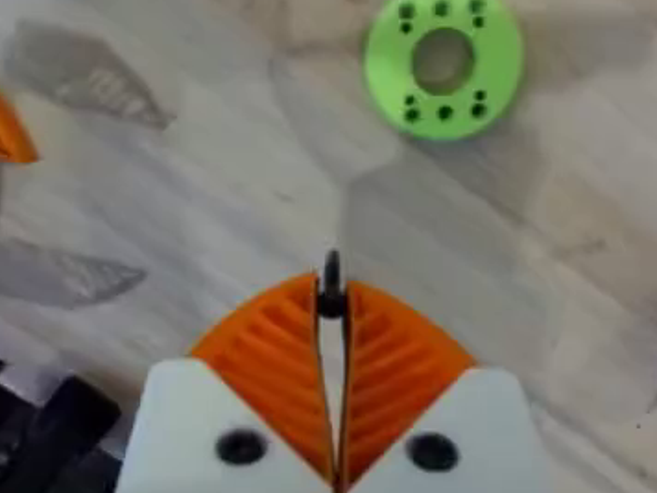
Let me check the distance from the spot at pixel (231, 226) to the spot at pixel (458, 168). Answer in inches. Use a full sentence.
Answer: The Euclidean distance from the spot at pixel (231, 226) to the spot at pixel (458, 168) measures 6.0 in.
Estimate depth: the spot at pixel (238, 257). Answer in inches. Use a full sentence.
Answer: The camera is separated from the spot at pixel (238, 257) by 18.0 in.
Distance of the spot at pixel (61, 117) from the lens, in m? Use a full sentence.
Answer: The spot at pixel (61, 117) has a depth from the camera of 0.435 m.
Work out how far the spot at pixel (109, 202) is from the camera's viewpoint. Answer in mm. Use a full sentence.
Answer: The estimated depth of the spot at pixel (109, 202) from the camera is 452 mm.
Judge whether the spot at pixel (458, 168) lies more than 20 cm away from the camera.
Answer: Yep
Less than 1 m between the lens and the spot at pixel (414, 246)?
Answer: Yep
